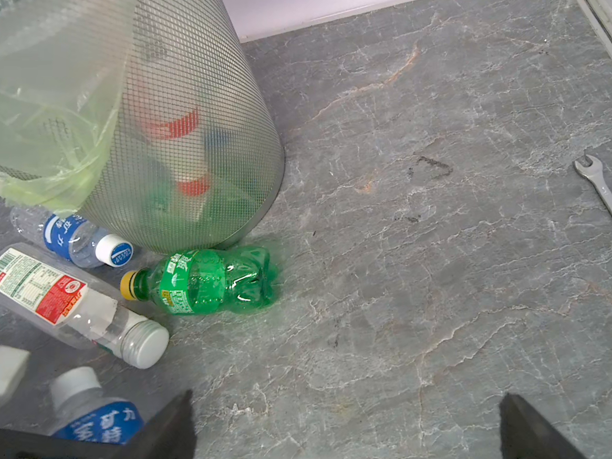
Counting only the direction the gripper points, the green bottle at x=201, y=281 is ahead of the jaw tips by 8 inches.
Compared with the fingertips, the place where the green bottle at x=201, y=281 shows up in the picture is higher.
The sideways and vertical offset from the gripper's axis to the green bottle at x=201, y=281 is 5 inches left and 4 inches down.
